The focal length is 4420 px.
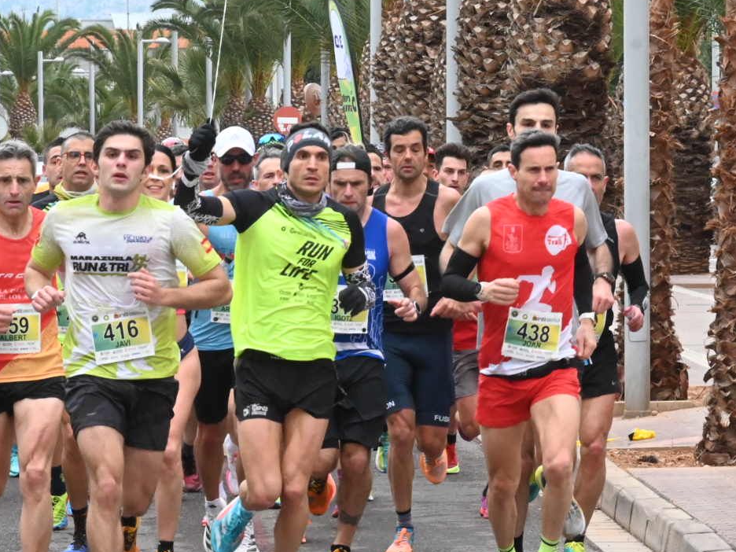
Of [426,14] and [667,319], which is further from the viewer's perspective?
[426,14]

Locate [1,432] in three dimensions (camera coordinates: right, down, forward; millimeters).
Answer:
(-1552, 664, 18684)

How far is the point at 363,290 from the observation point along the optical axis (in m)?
18.6

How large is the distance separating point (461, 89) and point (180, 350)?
108 feet

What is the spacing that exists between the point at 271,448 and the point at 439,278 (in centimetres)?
487

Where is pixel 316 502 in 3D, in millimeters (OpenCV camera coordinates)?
(-238, 1046, 20446)

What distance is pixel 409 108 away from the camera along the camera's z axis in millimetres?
73966

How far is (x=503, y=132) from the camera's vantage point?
5119 cm

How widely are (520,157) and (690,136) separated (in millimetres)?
61696

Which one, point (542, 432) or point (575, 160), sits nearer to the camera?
point (542, 432)

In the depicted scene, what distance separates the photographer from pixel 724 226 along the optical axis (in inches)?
1066

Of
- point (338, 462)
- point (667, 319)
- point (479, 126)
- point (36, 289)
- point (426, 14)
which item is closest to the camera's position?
point (36, 289)

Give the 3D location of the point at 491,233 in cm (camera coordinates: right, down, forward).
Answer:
(50, -17, 1790)

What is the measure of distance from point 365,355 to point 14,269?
72.8 inches

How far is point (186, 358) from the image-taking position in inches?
852

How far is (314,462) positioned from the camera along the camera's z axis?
18.2 metres

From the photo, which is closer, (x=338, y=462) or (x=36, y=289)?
(x=36, y=289)

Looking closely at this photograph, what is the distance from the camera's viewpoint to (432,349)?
21753 millimetres

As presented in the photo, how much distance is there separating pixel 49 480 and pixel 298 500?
100 cm

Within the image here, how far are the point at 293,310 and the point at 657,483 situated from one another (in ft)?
23.8

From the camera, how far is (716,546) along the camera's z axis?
19.8 meters

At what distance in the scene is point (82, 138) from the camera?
2276 centimetres

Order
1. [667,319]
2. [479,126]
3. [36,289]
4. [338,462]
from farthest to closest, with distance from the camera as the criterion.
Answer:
[479,126] > [667,319] > [338,462] > [36,289]
